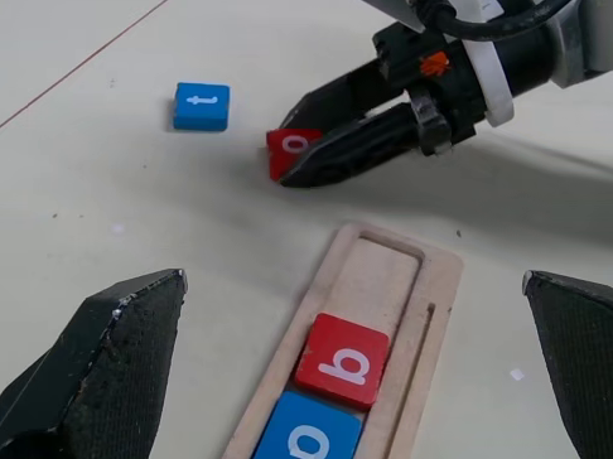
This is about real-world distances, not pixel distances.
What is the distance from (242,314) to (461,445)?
0.331ft

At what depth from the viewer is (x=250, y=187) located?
26.2cm

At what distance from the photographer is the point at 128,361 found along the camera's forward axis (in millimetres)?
73

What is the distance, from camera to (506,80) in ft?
0.752

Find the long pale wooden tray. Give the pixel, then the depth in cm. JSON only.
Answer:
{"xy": [392, 278], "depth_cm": 22.6}

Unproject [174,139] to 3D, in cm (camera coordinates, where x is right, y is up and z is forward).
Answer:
(-7.3, 5.0, 28.0)

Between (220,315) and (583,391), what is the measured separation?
0.515 ft

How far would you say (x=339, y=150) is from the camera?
0.830ft

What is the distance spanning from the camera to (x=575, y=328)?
0.270 feet

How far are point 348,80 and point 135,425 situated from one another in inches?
9.02

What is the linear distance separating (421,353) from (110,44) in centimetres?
27.4

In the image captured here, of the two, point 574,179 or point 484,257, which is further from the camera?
point 574,179

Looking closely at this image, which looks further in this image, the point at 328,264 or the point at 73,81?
the point at 73,81

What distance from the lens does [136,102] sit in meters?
0.294

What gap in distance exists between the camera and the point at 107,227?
9.27 inches

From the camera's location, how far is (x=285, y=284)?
22.5cm

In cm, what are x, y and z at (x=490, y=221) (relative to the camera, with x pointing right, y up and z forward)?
(9.1, 0.4, 24.7)

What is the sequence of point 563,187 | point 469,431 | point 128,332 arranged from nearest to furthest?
point 128,332 → point 469,431 → point 563,187
